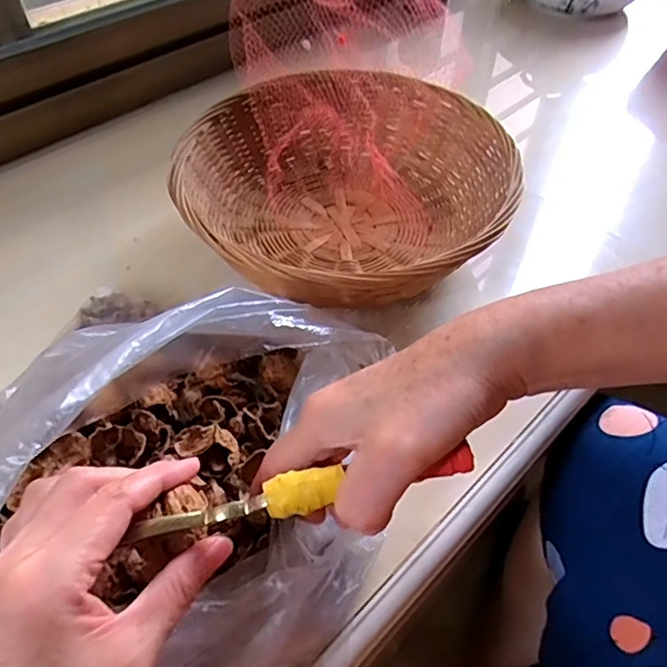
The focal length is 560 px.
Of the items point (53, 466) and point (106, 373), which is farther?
point (53, 466)

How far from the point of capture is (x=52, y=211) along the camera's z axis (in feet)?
1.692

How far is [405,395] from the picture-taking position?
0.216 metres

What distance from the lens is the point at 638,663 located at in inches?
14.78

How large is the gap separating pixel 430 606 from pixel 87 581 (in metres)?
0.621

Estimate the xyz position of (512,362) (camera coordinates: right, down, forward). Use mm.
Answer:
(71, 11, 220)

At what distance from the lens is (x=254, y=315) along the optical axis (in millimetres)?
327

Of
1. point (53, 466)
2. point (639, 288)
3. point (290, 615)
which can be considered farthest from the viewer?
point (53, 466)

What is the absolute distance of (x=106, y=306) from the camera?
41.5 cm

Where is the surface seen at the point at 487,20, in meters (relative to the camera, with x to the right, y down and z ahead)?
(0.311, -0.633, 1.127)

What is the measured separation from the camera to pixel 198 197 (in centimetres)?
45.4

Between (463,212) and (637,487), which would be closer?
(637,487)

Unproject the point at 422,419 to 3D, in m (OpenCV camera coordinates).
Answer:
(0.033, 0.032, 0.205)

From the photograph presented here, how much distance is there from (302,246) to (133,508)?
291 mm

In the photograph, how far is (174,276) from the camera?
0.464 m

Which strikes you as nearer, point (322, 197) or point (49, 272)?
point (49, 272)

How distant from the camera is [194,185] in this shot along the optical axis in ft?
1.491

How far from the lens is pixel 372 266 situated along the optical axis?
18.19 inches

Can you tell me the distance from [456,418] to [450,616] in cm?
61.4

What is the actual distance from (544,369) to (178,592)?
0.175m

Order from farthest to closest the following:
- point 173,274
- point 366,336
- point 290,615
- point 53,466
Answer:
point 173,274 → point 366,336 → point 53,466 → point 290,615

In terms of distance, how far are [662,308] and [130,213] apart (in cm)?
44.5

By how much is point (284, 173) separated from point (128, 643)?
0.428 m
